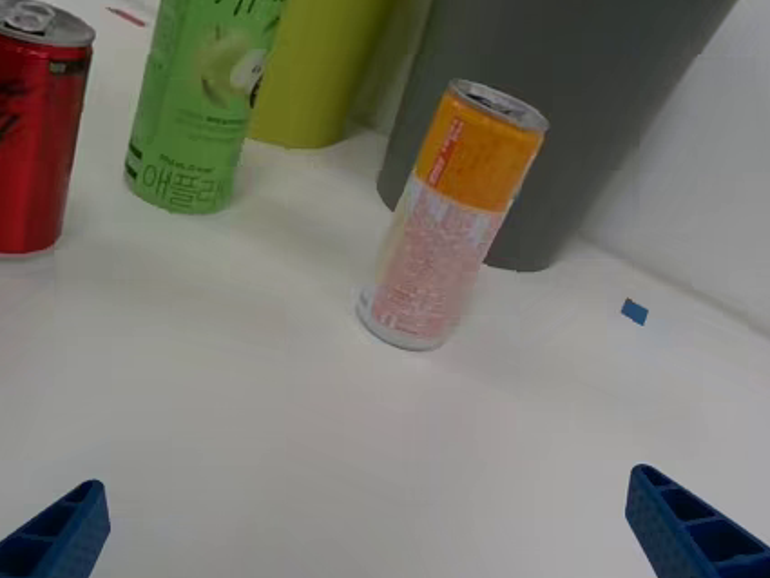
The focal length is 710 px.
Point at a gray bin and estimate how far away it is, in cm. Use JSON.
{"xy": [598, 35], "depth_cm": 42.2}
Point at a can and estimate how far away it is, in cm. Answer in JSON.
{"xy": [17, 87], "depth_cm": 27.7}
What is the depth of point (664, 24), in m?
0.420
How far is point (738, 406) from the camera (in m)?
0.470
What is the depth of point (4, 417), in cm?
24.8
